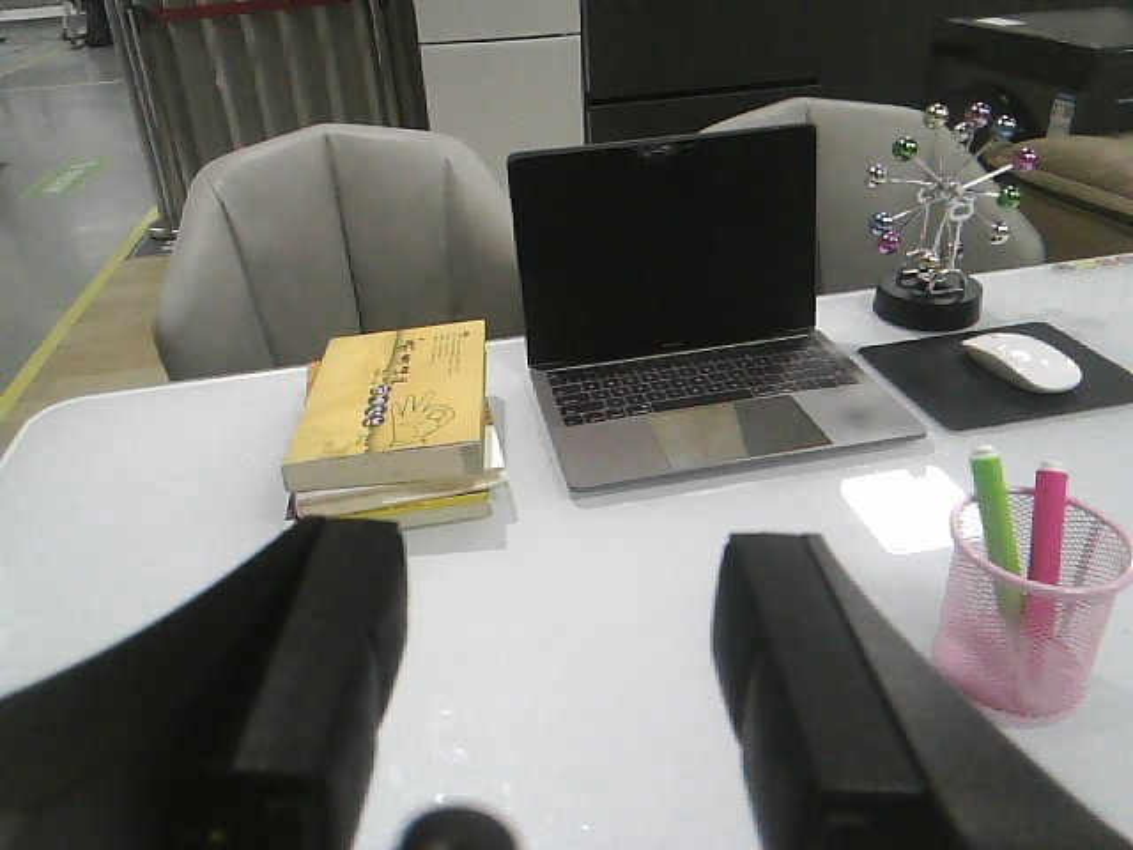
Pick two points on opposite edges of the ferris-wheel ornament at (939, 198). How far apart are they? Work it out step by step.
Physical size ≈ 22.4 cm
Opposite edges: (895, 323), (974, 103)
Apparent size = √((974 − 895)² + (323 − 103)²) = 234 px
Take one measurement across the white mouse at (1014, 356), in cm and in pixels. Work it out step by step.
Physical size ≈ 9.8 cm
Opposite edges: (976, 337), (1074, 386)
Apparent size = √((1074 − 976)² + (386 − 337)²) = 110 px
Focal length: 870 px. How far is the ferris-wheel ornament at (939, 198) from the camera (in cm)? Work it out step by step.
Depth = focal length × physical size ÷ apparent size = 870 × 22.4 ÷ 234 = 83.3 cm
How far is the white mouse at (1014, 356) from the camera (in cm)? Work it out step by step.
Depth = focal length × physical size ÷ apparent size = 870 × 9.8 ÷ 110 = 77.5 cm
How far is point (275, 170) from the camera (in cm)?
110.7
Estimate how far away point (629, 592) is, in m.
0.585
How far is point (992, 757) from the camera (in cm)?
7.3
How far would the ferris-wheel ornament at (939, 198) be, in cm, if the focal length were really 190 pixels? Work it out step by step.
Depth = focal length × physical size ÷ apparent size = 190 × 22.4 ÷ 234 = 18.2 cm
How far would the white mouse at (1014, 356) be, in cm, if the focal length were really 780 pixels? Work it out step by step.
Depth = focal length × physical size ÷ apparent size = 780 × 9.8 ÷ 110 = 69.5 cm
